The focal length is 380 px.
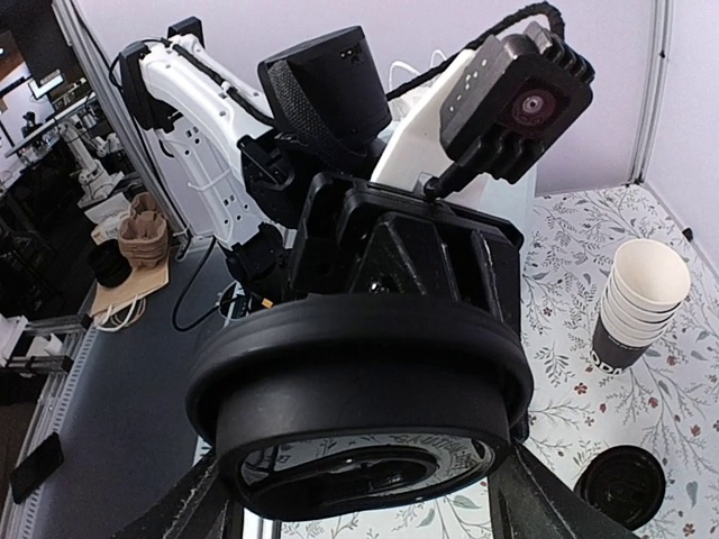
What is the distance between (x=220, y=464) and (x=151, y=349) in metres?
0.65

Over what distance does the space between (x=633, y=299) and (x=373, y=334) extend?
1.161ft

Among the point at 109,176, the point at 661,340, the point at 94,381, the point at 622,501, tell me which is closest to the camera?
the point at 622,501

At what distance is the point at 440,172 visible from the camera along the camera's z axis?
155 mm

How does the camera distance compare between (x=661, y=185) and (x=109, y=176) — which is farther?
(x=109, y=176)

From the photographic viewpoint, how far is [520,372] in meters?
0.08

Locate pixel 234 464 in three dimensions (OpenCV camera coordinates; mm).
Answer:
(-26, 41, 70)

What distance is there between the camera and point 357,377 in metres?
0.06

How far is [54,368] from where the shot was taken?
606 millimetres

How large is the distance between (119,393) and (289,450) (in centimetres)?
65.2

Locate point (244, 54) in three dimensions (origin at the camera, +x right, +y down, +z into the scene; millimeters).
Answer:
(-192, -349, 543)

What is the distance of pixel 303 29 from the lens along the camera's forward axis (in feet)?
1.71

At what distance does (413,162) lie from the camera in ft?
0.49

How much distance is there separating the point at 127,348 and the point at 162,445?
239 mm

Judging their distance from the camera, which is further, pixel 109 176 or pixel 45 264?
pixel 45 264

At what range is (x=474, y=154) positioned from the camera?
4.69 inches

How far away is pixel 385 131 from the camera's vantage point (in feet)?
0.71
